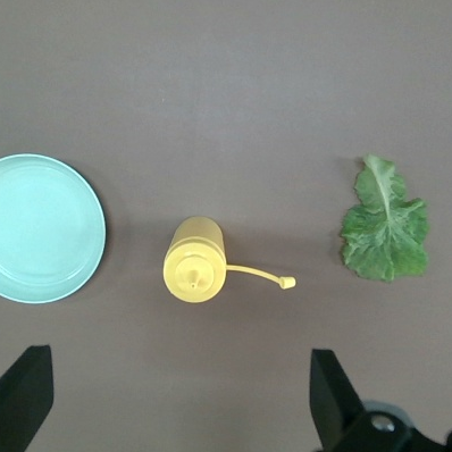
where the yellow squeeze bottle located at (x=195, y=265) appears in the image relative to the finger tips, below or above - above
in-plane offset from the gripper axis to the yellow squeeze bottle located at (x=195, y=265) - left: 0.01 m, then down: 0.03 m
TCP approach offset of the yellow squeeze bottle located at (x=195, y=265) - 0.26 m
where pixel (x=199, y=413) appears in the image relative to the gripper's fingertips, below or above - below
